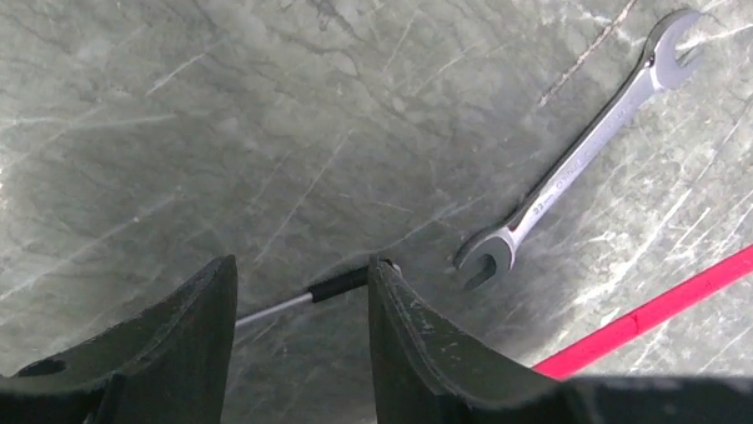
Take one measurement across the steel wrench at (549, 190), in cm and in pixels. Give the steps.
True size ~ 20.4 cm
Opposite edges: (466, 286), (676, 46)
Size in pixels = sqrt((676 - 466)**2 + (286 - 46)**2) = 319 px
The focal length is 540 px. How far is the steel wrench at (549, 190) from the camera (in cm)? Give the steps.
Distance from the camera = focal length * true size / size in pixels = 540 * 20.4 / 319 = 34.5 cm
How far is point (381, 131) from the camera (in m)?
0.291
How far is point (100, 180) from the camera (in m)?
0.245
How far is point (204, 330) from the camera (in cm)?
10.1
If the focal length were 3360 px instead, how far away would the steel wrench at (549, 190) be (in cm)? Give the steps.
Distance from the camera = focal length * true size / size in pixels = 3360 * 20.4 / 319 = 214.9 cm
